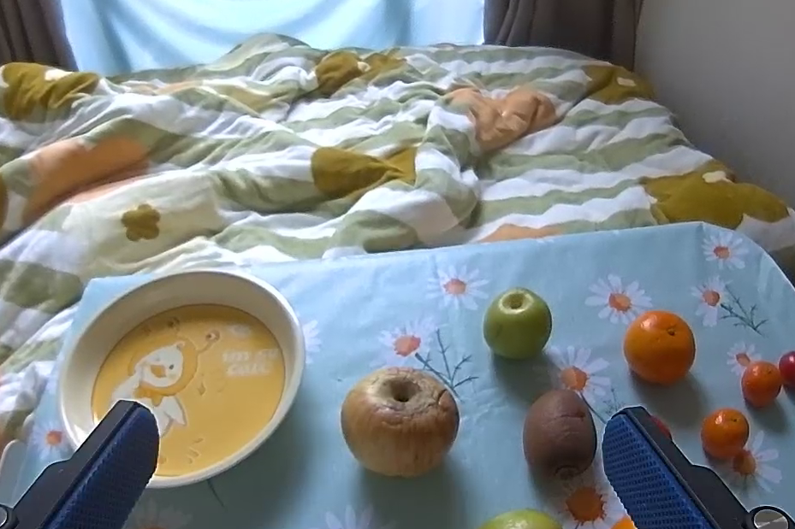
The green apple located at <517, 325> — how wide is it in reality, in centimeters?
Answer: I'd put it at 5.0 centimeters.
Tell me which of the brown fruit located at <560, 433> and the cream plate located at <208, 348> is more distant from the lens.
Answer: the cream plate
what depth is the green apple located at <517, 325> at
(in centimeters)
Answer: Roughly 36.7 centimeters.
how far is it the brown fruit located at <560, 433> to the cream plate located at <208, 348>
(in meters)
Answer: Close to 0.274 meters.
